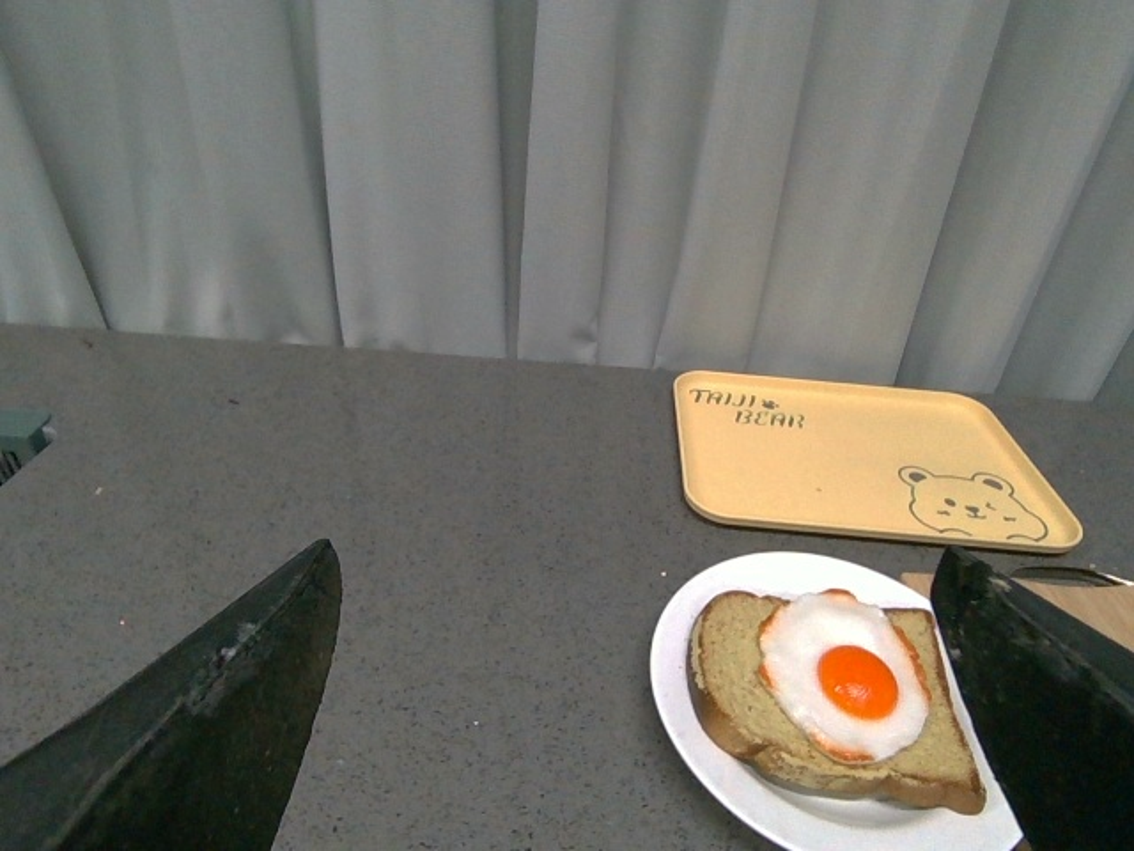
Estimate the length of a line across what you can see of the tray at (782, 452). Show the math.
Real span ≈ 31.8 cm
Opposite edges: (679, 444), (1043, 477)
Span in the image = √((1043 − 679)² + (477 − 444)²) = 365 px
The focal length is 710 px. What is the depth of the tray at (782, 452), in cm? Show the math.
Depth = focal length × real span / span in the image = 710 × 31.8 / 365 = 61.9 cm
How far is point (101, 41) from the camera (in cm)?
60.6
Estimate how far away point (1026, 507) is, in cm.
58.5
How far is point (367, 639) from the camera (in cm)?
43.1
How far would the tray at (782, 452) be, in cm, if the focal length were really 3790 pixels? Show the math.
Depth = focal length × real span / span in the image = 3790 × 31.8 / 365 = 330.2 cm
